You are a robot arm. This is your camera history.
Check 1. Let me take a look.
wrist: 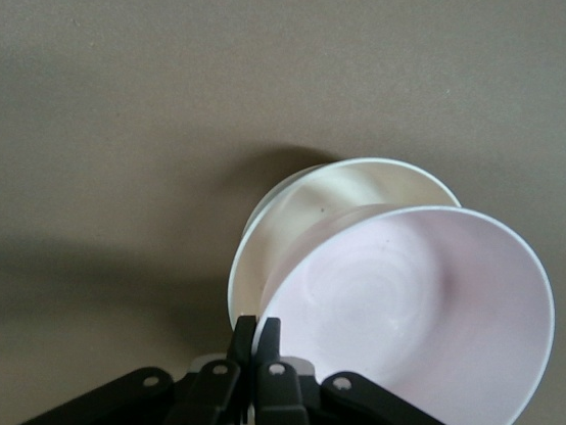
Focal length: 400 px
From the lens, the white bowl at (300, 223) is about twenty centimetres away.
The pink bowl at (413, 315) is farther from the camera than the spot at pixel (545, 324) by four centimetres.
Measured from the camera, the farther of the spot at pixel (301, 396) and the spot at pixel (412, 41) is the spot at pixel (412, 41).
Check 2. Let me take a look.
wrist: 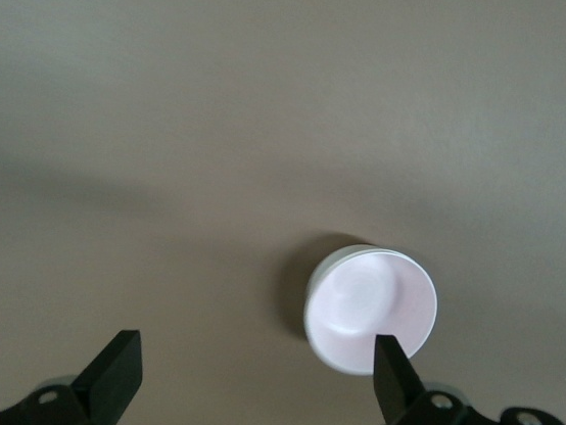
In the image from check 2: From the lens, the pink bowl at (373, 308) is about thirty-nine centimetres away.
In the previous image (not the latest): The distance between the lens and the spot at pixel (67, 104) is seventeen centimetres.
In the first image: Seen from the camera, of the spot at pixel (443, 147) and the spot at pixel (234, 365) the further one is the spot at pixel (443, 147).
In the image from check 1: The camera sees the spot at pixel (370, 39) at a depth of nineteen centimetres.
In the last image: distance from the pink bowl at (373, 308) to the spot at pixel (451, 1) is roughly twenty-nine centimetres
